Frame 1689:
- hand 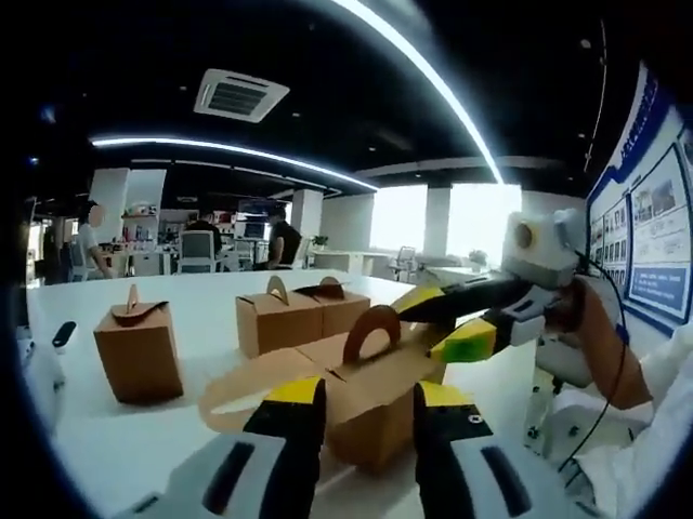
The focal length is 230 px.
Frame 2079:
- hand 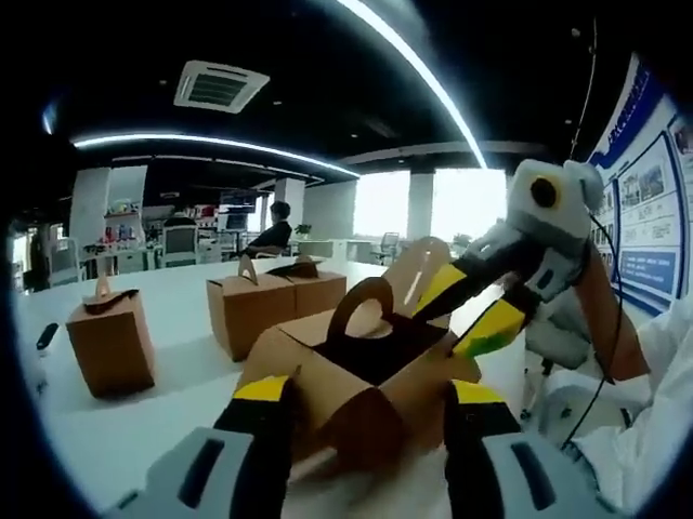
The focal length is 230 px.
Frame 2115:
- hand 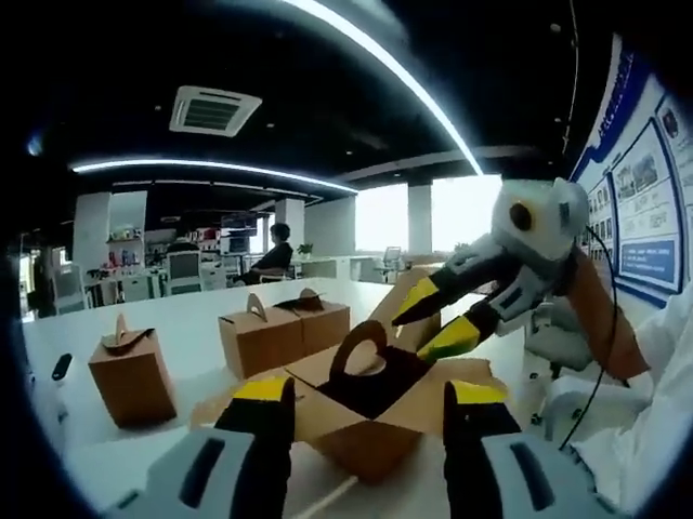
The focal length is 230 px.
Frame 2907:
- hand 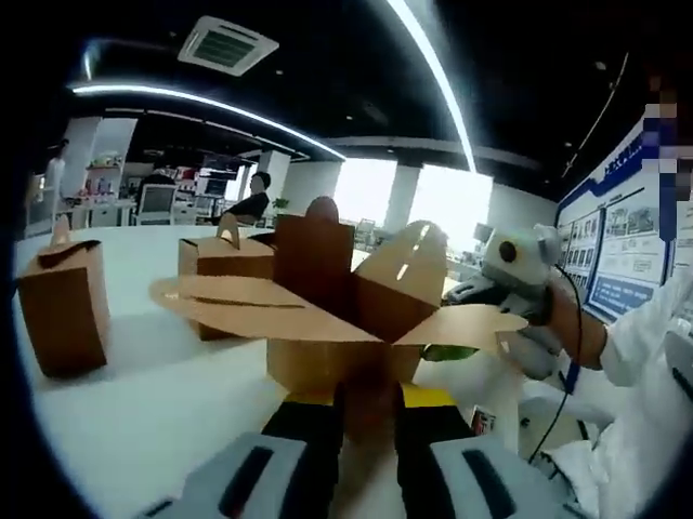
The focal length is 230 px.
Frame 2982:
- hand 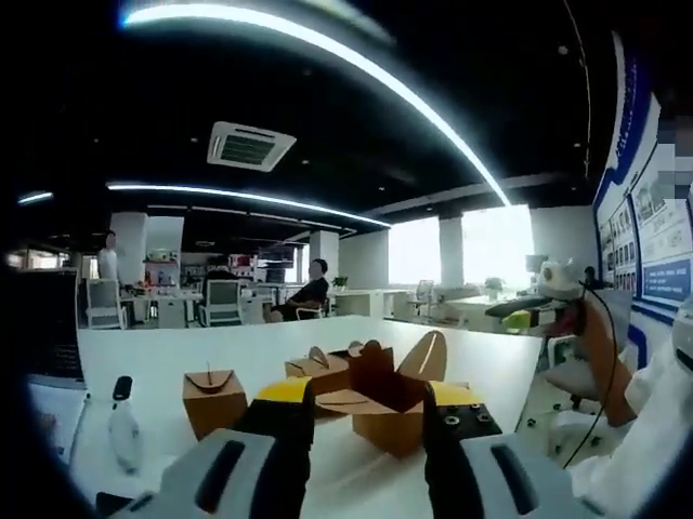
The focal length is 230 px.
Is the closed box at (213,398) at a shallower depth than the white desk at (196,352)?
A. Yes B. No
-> A.
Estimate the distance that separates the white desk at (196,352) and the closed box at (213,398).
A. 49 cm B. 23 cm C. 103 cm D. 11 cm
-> A.
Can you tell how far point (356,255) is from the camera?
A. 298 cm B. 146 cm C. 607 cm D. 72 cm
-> C.
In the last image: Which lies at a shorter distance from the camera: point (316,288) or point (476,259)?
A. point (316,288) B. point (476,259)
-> A.
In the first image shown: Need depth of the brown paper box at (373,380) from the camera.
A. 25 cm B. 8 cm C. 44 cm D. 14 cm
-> D.
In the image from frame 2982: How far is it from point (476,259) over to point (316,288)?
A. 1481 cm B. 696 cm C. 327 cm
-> C.
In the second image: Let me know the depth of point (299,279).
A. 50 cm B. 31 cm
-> B.
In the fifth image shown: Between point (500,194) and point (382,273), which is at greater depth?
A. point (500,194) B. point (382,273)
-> B.
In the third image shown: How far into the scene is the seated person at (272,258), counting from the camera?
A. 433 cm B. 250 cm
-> B.
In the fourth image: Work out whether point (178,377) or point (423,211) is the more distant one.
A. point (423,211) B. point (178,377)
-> A.
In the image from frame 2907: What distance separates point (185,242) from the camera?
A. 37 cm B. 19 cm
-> B.
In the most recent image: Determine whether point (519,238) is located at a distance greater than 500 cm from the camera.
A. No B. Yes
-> A.
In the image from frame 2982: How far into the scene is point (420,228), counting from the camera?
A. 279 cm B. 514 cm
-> B.
